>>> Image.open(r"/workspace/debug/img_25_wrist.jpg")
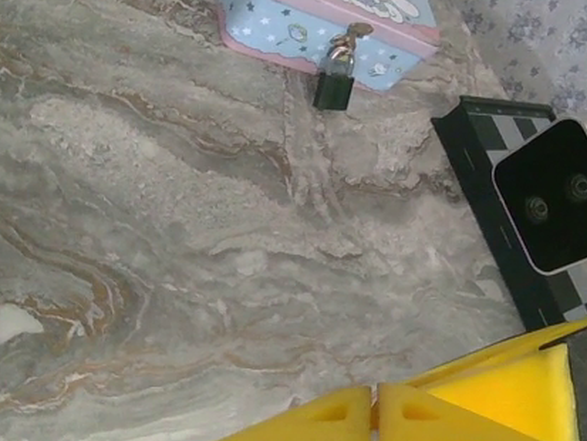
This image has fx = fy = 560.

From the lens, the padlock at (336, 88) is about 0.45 m away.
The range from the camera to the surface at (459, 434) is 0.07 m.
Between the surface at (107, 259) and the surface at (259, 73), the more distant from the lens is the surface at (259, 73).
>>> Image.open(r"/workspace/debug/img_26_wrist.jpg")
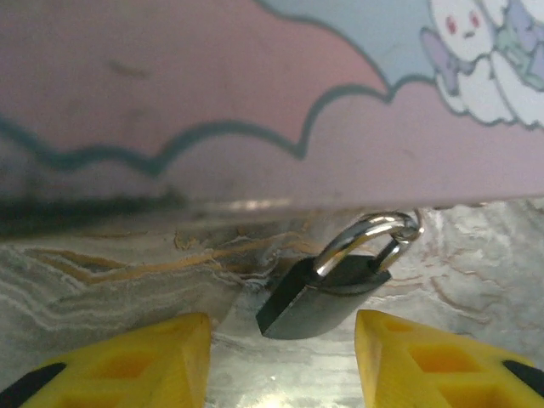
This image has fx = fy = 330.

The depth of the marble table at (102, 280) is 0.08 m.
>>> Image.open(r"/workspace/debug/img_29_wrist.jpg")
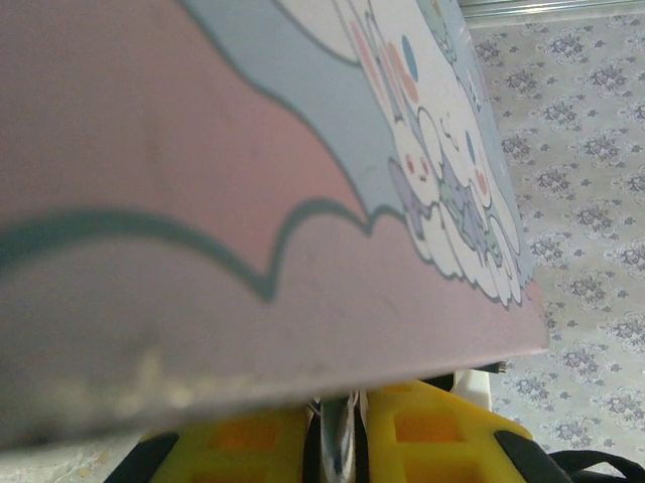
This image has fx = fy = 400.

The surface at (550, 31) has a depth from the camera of 0.67 m.
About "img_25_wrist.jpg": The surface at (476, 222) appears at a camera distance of 0.51 m.
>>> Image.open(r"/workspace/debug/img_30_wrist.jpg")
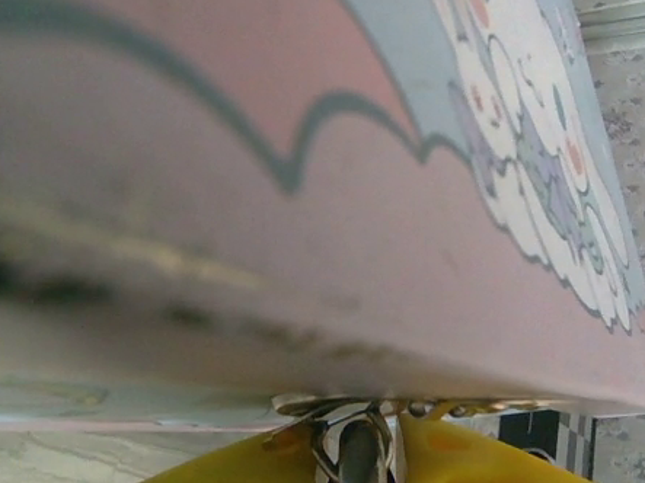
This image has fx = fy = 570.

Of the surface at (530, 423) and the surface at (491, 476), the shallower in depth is the surface at (491, 476).
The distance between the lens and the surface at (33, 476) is 0.12 m.
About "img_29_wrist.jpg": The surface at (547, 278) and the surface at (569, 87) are 0.32 m apart.
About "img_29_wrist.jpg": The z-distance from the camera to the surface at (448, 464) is 0.06 m.
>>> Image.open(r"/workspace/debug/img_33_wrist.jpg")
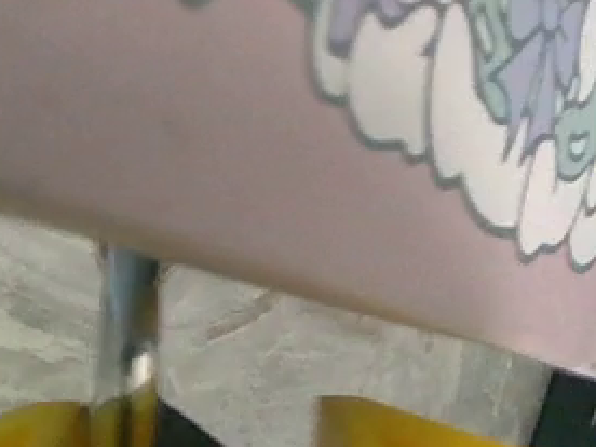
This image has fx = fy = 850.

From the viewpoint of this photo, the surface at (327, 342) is 0.22 m away.
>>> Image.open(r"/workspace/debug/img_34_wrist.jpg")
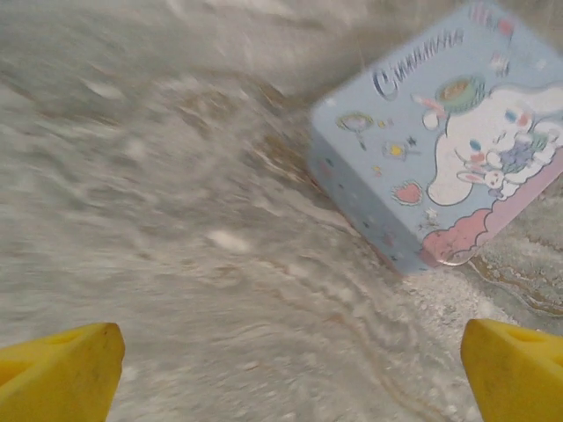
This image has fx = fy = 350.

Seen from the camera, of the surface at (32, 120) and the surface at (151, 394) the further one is the surface at (32, 120).
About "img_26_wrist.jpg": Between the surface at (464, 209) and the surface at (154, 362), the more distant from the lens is the surface at (464, 209).
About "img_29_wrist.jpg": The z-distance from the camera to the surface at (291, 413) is 0.07 m.
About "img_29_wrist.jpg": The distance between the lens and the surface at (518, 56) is 0.69 m.
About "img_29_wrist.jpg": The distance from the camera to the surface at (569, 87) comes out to 0.66 m.
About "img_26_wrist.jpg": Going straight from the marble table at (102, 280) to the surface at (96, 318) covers 0.01 m.
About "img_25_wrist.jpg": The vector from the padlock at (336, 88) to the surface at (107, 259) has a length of 0.23 m.
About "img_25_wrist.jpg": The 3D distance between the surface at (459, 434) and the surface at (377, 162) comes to 0.40 m.
